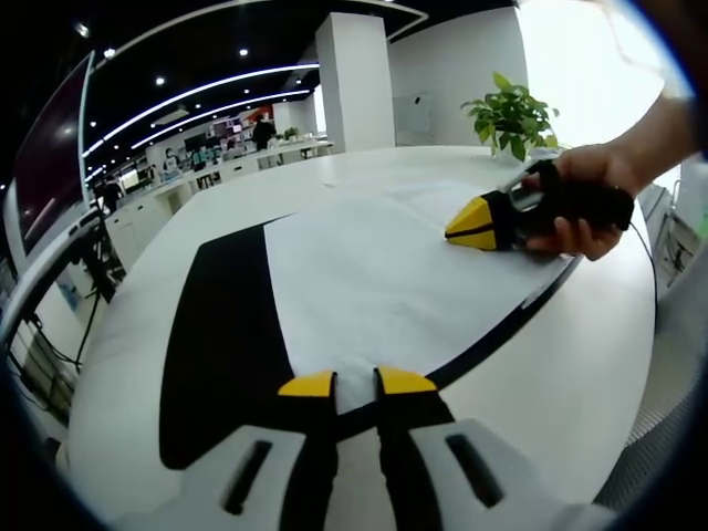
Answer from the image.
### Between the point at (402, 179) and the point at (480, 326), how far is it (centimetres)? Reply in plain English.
Best guess: 41 cm.

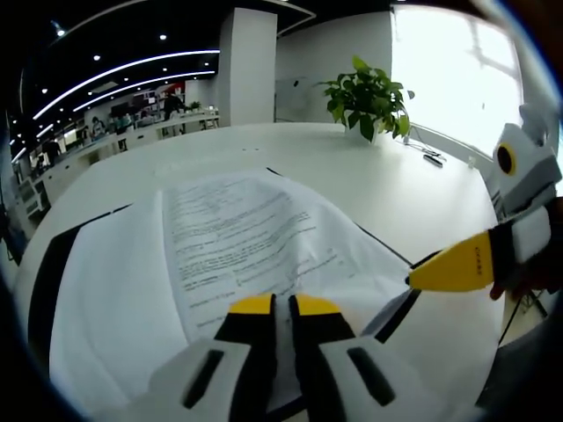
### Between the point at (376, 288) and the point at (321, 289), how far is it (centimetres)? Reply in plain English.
Best guess: 4 cm.

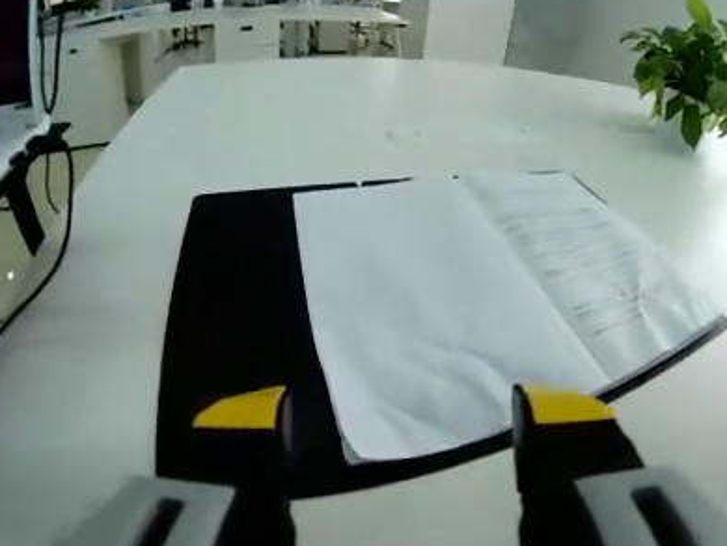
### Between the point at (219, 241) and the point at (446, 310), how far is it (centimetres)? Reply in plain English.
Best guess: 21 cm.

